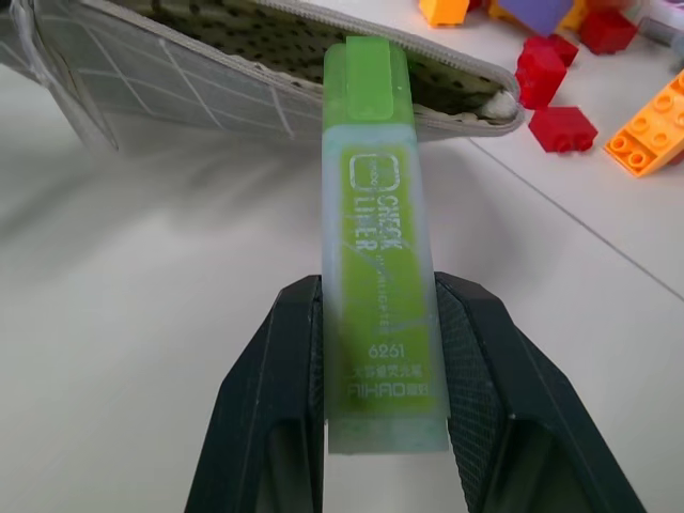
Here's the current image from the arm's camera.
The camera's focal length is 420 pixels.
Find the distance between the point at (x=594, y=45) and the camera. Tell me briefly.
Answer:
35.4cm.
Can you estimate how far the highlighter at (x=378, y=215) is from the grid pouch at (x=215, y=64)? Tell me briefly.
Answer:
They're about 7.9cm apart.
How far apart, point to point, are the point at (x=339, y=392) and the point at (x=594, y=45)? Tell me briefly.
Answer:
roughly 40.7cm
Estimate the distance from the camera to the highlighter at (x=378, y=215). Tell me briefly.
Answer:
Somewhere near 9.3cm.
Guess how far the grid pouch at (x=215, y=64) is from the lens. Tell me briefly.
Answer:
The grid pouch at (x=215, y=64) sits about 13.1cm away.
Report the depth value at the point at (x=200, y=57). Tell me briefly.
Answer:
It's 13.0cm away.
